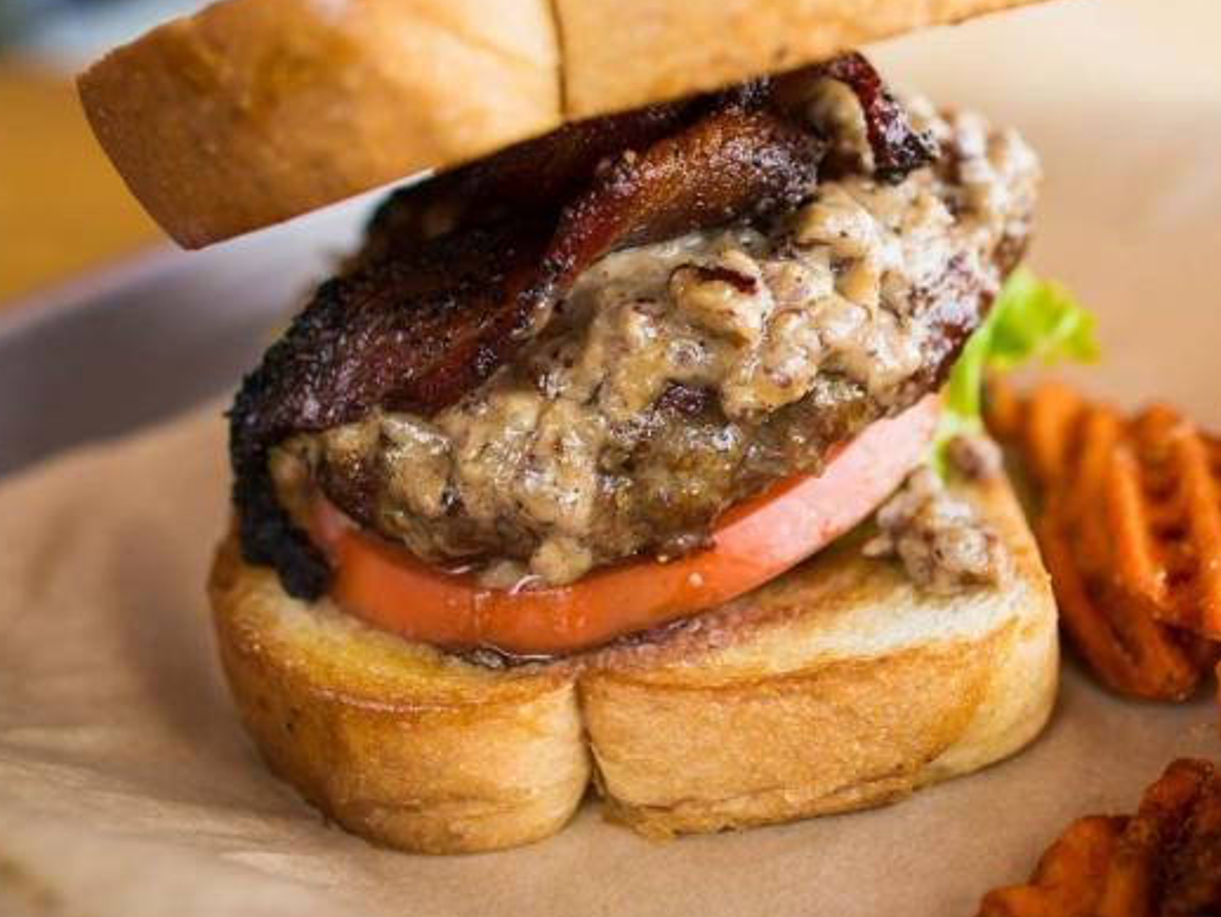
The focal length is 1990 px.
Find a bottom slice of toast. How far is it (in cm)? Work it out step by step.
Location: (649, 706)
Endpoints: (253, 734), (1052, 670)
Span in the image = √((1052 - 253)² + (734 - 670)²) = 802 px
Actual span ≈ 9.3 cm
Distance from the camera = focal length · actual span / span in the image = 1990 · 9.3 / 802 = 23.1 cm
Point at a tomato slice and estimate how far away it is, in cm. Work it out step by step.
Location: (630, 583)
Endpoints: (357, 616), (927, 451)
Span in the image = √((927 - 357)² + (616 - 451)²) = 593 px
Actual span ≈ 6.9 cm
Distance from the camera = focal length · actual span / span in the image = 1990 · 6.9 / 593 = 23.2 cm
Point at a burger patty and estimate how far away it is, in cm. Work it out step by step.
Location: (689, 373)
Endpoints: (286, 500), (1035, 196)
Span in the image = √((1035 - 286)² + (500 - 196)²) = 808 px
Actual span ≈ 9.1 cm
Distance from the camera = focal length · actual span / span in the image = 1990 · 9.1 / 808 = 22.4 cm
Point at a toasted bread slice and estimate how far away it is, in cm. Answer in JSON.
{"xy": [604, 5], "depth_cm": 20.6}
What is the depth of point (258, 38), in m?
0.201
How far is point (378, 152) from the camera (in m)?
0.205
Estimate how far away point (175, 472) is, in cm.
30.1
